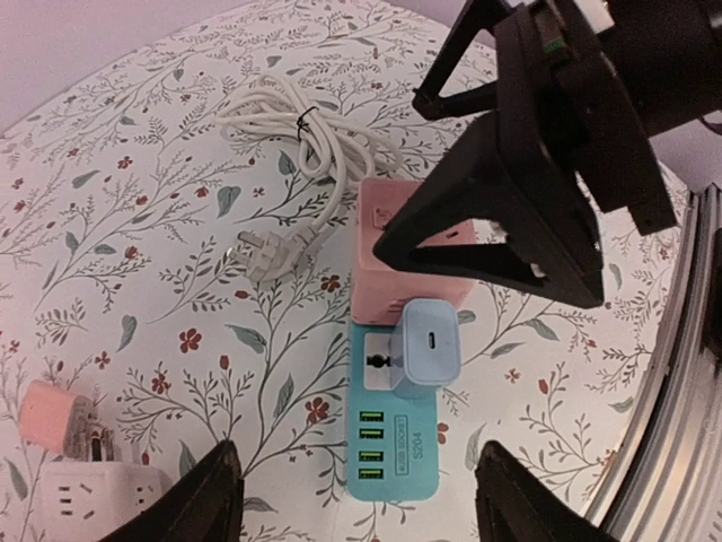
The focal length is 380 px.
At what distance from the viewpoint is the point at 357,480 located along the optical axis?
17.7 centimetres

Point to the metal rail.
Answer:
[689, 373]

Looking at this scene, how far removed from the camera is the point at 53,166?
0.308m

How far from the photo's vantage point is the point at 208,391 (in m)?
0.221

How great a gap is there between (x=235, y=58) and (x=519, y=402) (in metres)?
0.474

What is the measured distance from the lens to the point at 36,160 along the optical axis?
0.312 metres

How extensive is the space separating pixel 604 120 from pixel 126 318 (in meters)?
0.286

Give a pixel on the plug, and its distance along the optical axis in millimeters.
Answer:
[422, 344], 170 millimeters

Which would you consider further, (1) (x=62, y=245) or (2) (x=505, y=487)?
(1) (x=62, y=245)

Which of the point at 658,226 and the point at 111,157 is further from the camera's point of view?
the point at 111,157

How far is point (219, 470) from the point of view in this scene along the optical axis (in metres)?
0.077

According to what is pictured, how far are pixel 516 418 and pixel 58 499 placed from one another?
274 mm

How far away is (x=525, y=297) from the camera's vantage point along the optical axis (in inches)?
10.81

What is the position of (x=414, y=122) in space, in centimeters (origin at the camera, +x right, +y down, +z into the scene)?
(5.7, -14.5, 36.9)

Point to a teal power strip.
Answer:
(394,453)

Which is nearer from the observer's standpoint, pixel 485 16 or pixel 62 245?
pixel 485 16

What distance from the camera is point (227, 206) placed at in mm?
296

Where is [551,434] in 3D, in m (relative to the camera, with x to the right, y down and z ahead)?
(0.131, 0.114, 0.222)

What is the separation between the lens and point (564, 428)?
0.735ft

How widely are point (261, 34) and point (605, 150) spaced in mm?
512
